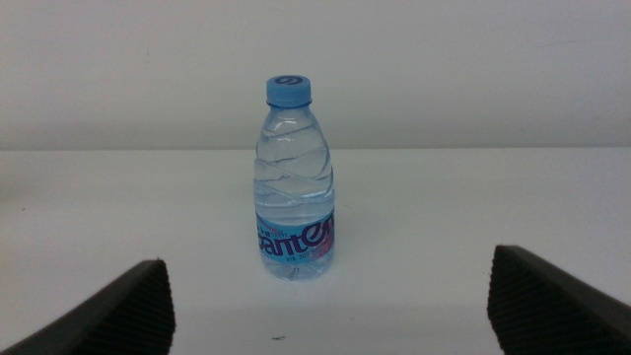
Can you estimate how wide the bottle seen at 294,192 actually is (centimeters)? Best guess: 5.8 centimeters.
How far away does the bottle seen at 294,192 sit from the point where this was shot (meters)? The depth is 0.318 meters.
